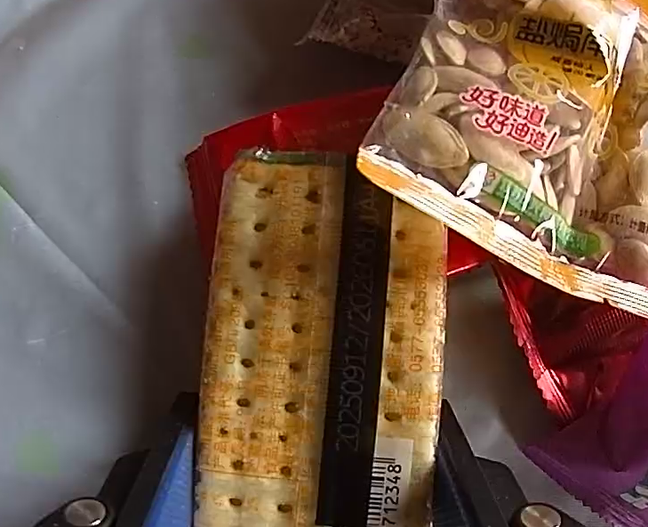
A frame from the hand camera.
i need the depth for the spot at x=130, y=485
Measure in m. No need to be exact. approx. 0.08m
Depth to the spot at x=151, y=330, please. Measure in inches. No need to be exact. approx. 5in
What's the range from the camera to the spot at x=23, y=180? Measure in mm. approx. 139mm
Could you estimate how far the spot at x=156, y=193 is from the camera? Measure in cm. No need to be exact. approx. 14cm
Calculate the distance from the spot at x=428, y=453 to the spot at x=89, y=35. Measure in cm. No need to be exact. approx. 16cm
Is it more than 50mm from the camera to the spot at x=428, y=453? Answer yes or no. yes
